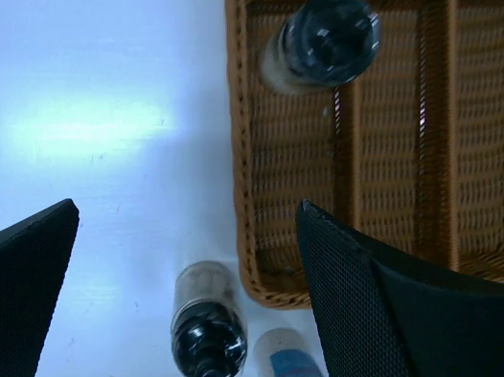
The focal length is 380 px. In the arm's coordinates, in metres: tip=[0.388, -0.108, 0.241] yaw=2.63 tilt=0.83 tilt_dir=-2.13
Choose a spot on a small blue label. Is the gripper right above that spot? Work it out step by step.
Small blue label: pixel (296, 369)
Spot straight below the gripper: (182, 166)
Gap right in the image ≈ 0.099 m
Gap up in the image ≈ -0.175 m
Image right, in the arm's axes = (cos(yaw), sin(yaw)) = (cos(2.63), sin(2.63)) = (-0.872, 0.490)
Image up, in the arm's axes = (-sin(yaw), cos(yaw)) = (-0.490, -0.872)
Move = gap right × image right + gap up × image up = 0.099 × (-0.872, 0.490) + (-0.175) × (-0.490, -0.872) = (-0.001, 0.201) m
New position = tip + move = (0.388, -0.108) + (-0.001, 0.201) = (0.387, 0.093) m
Distance to move = √((-0.001)² + 0.201²) = 0.201 m
Lined up (within 0.02 m)? 0.201 ≥ 0.02, so no
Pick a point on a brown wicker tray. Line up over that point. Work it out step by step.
Brown wicker tray: pixel (398, 151)
Spot straight below the gripper: (182, 166)
Gap right in the image ≈ 0.212 m
Gap up in the image ≈ 0.017 m
Image right, in the arm's axes = (cos(yaw), sin(yaw)) = (cos(2.63), sin(2.63)) = (-0.872, 0.490)
Image up, in the arm's axes = (-sin(yaw), cos(yaw)) = (-0.490, -0.872)
Move = gap right × image right + gap up × image up = 0.212 × (-0.872, 0.490) + 0.017 × (-0.490, -0.872) = (-0.193, 0.089) m
New position = tip + move = (0.388, -0.108) + (-0.193, 0.089) = (0.195, -0.019) m
Distance to move = √((-0.193)² + 0.089²) = 0.213 m
Already lined up (within 0.02 m)? 0.213 ≥ 0.02, so no
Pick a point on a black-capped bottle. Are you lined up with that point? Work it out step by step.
Black-capped bottle: pixel (209, 330)
Spot straight below the gripper: (182, 166)
Gap right in the image ≈ 0.019 m
Gap up in the image ≈ -0.113 m
Image right, in the arm's axes = (cos(yaw), sin(yaw)) = (cos(2.63), sin(2.63)) = (-0.872, 0.490)
Image up, in the arm's axes = (-sin(yaw), cos(yaw)) = (-0.490, -0.872)
Move = gap right × image right + gap up × image up = 0.019 × (-0.872, 0.490) + (-0.113) × (-0.490, -0.872) = (0.039, 0.108) m
New position = tip + move = (0.388, -0.108) + (0.039, 0.108) = (0.427, 0.000) m
Distance to move = √(0.039² + 0.108²) = 0.115 m
Lined up (within 0.02 m)? 0.115 ≥ 0.02, so no
